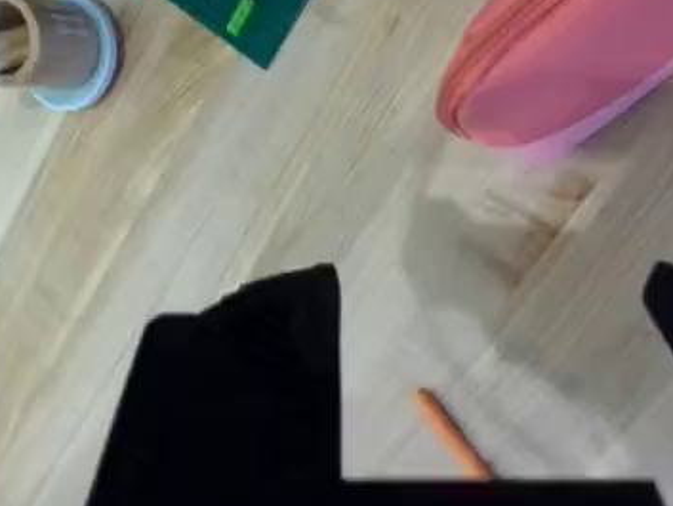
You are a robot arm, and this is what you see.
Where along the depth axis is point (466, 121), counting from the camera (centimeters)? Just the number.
32.4
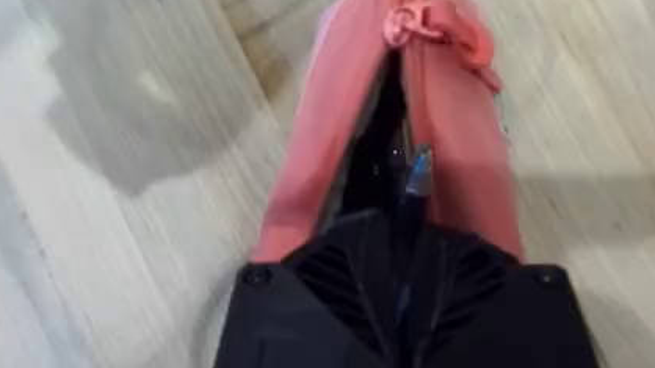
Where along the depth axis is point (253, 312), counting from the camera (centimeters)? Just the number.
13.9
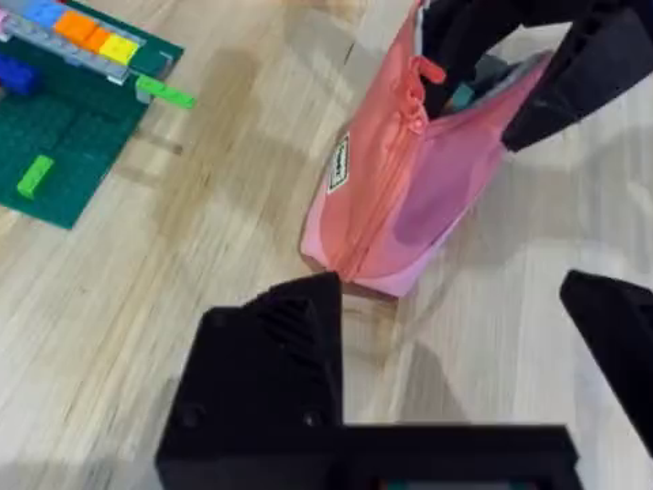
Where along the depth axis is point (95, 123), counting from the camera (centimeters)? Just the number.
31.5
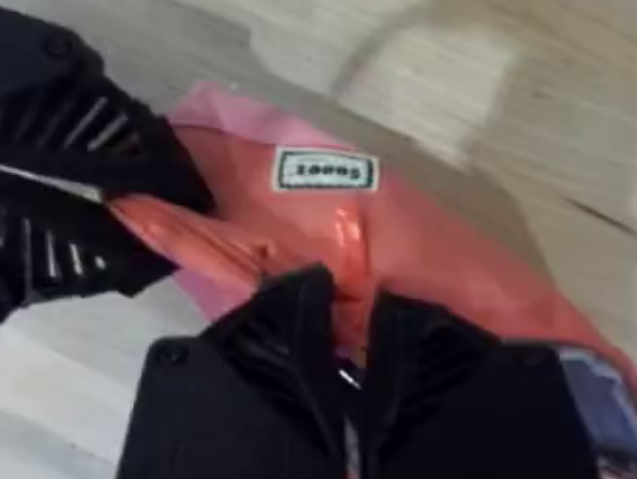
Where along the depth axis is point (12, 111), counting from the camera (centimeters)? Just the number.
20.4
